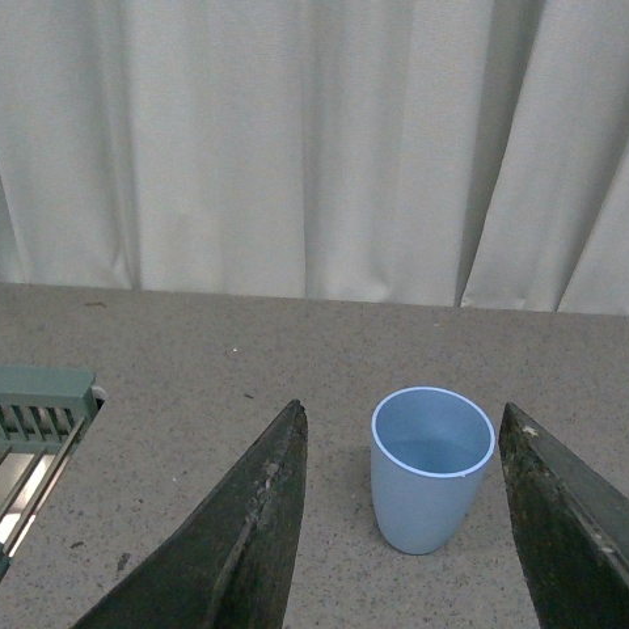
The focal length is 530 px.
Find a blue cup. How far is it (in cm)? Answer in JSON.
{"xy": [429, 485], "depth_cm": 30.9}
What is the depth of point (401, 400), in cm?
36.3
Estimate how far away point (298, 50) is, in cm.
51.8
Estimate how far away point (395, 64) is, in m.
0.519
